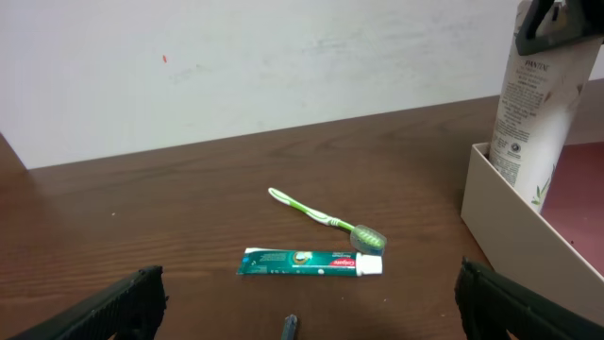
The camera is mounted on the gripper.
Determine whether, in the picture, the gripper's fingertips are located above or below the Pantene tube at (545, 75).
Below.
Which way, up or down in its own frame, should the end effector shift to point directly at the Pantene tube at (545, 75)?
Up.
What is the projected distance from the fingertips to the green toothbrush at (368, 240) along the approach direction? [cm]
Approx. 17.4 cm.
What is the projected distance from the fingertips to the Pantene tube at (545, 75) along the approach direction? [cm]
Approx. 14.2 cm.
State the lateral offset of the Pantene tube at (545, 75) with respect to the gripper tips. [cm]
16.4 cm right.
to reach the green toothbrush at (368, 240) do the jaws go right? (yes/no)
Yes.
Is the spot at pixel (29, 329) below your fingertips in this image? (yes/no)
Yes.
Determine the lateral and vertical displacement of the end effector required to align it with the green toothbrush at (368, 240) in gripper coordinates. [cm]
6.4 cm right; 12.5 cm down.
